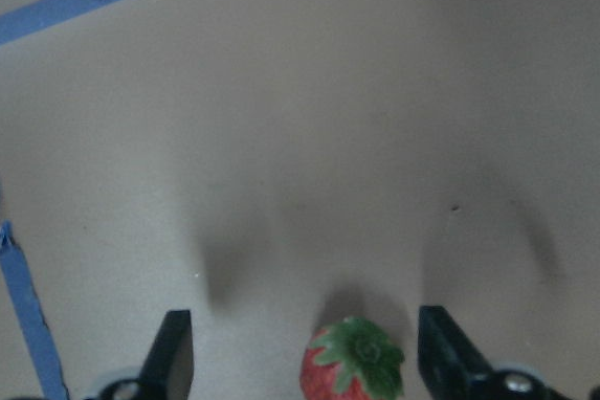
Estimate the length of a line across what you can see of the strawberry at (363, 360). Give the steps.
Actual span ≈ 3.1 cm
Edge pixels: (303, 360), (403, 360)
Span in pixels = 403 - 303 = 100 px
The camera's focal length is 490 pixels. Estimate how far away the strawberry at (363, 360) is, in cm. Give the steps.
Depth = focal length · actual span / span in pixels = 490 · 3.1 / 100 = 15.2 cm
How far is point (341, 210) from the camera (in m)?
0.166
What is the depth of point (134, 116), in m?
0.169
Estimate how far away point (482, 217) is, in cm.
16.3
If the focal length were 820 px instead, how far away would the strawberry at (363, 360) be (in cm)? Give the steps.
Depth = focal length · actual span / span in pixels = 820 · 3.1 / 100 = 25.4 cm
